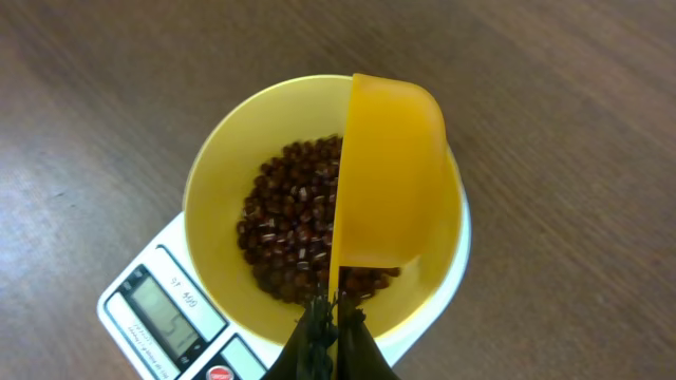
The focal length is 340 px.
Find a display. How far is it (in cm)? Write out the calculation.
Position in the image: (180, 336)
Edge pixels: (141, 283), (186, 348)
Span in the image = sqrt((186 - 141)^2 + (348 - 283)^2) = 79 px
Real span ≈ 4.9 cm
Depth = focal length * real span / span in the image = 340 * 4.9 / 79 = 21.1 cm
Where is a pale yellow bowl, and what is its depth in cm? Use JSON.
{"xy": [297, 111], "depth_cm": 17.5}
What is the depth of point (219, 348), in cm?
19.7
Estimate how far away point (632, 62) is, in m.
0.242
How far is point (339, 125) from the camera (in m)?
0.185
